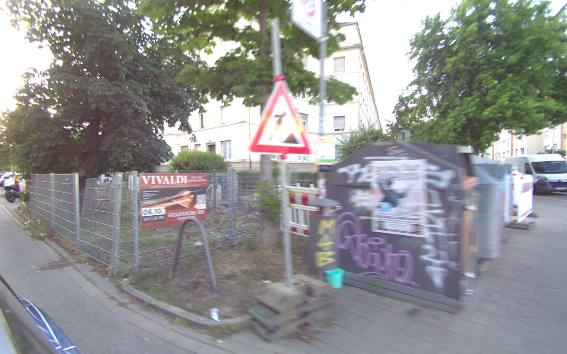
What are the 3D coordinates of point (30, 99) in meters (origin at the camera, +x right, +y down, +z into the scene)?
(-7.80, -2.34, 9.24)

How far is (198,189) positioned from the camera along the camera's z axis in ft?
17.3

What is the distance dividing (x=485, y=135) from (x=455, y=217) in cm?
1495

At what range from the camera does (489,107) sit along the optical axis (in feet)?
45.9

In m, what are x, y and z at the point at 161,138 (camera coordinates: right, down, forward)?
(-4.08, -1.26, 10.26)

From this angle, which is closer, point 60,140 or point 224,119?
point 60,140

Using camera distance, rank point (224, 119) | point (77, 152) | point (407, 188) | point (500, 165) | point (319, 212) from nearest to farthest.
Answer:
1. point (407, 188)
2. point (500, 165)
3. point (319, 212)
4. point (77, 152)
5. point (224, 119)

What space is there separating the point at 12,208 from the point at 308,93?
17.0m

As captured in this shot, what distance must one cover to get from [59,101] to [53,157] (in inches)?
81.6

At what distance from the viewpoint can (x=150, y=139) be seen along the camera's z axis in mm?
8830

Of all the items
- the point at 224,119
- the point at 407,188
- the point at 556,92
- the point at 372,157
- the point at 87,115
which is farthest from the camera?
the point at 224,119

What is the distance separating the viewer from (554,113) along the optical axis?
1561 cm

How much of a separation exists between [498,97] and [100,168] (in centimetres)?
1758

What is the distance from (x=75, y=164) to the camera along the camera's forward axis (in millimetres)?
11521

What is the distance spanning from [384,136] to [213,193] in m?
3.30

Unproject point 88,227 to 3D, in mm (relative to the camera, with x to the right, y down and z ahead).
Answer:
(-5148, 1364, 7972)

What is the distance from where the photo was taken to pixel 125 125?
27.4 feet

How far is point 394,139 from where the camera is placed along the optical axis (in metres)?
3.31

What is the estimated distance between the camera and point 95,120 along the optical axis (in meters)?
10.1

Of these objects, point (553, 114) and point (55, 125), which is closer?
point (55, 125)

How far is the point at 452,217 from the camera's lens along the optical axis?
9.97 ft

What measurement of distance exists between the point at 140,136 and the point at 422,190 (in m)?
7.76

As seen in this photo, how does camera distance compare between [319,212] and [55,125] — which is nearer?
[319,212]
